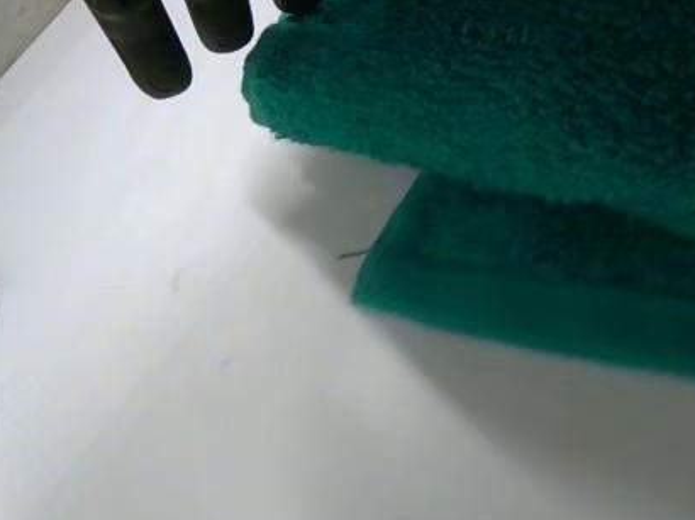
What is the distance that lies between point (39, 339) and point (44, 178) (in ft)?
0.429

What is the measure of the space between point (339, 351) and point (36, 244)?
21.4 centimetres

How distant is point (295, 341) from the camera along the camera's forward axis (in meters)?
0.176

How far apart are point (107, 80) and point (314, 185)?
244mm

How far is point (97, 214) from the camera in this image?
29.9 centimetres

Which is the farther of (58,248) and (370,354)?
(58,248)

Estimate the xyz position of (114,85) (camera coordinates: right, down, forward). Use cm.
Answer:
(-12.8, -9.7, 38.2)

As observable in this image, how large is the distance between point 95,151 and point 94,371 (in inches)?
5.87

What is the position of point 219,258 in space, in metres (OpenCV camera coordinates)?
(-0.040, -0.001, 0.219)

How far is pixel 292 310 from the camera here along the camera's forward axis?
183 mm

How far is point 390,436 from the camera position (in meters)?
0.145

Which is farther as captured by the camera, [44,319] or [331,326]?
[44,319]

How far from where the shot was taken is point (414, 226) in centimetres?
16.6

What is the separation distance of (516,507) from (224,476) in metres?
0.077

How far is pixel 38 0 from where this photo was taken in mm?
630

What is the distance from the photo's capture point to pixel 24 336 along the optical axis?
0.280m

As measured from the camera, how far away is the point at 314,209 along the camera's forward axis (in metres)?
0.199

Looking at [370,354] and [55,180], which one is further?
[55,180]

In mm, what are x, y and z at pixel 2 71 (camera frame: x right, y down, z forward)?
(-313, -173, 642)

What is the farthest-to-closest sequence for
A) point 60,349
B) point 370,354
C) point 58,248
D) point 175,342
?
1. point 58,248
2. point 60,349
3. point 175,342
4. point 370,354

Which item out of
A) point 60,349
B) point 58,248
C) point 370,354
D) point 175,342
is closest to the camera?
point 370,354

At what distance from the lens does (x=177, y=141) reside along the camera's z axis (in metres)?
0.287

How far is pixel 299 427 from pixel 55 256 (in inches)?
7.36
